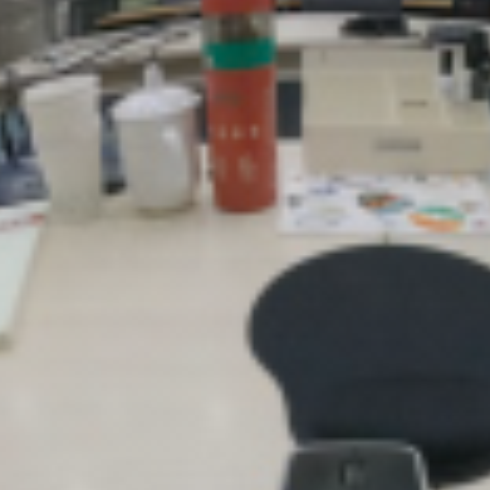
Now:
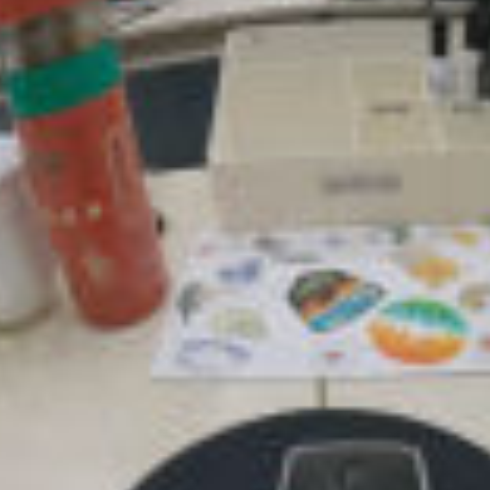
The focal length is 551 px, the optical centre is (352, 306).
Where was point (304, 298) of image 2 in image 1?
[368, 201]
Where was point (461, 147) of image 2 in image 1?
[460, 127]
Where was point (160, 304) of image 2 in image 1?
[274, 201]
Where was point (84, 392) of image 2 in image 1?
[233, 240]
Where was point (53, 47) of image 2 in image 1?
[237, 30]
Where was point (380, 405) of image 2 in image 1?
[419, 244]
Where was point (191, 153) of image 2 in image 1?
hidden
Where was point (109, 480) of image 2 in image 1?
[263, 273]
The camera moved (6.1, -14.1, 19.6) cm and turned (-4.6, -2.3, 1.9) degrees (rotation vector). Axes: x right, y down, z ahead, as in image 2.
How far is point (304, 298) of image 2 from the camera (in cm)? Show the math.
Same point in image 1: (368, 201)
Lens distortion: small
Corrected for the turn = (368, 201) rotated by (4.6, 2.3, -1.9) degrees = (386, 153)
Parallax in y = 153 − 298 = -145 px
Pixels from centre = 153 − 306 = -153 px
Depth = (focal length × move down − pixels from centre × move ahead) ÷ parallax = (551 × (-14.1) − (-153) × 19.6) ÷ (-145) = (-7769.1 − (-2998.8)) ÷ (-145) = -4770.3 ÷ (-145) = 32.9 cm
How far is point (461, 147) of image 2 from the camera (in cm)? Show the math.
Same point in image 1: (460, 127)
Lens distortion: too large to triangulate
Depth ≈ 36.9 cm
